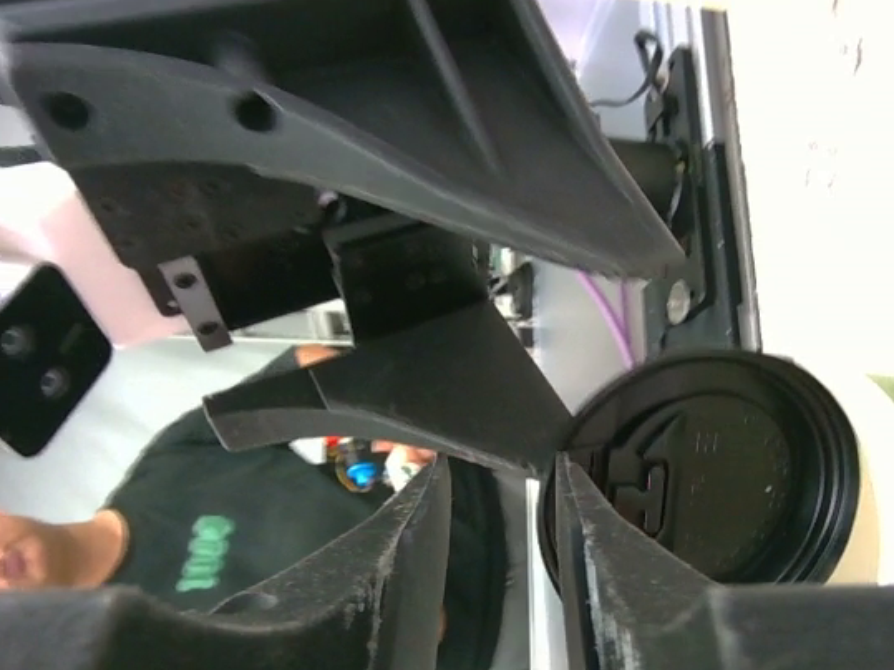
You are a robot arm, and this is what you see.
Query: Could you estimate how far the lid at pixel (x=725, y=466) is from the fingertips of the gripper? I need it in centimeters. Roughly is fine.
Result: ~6 centimetres.
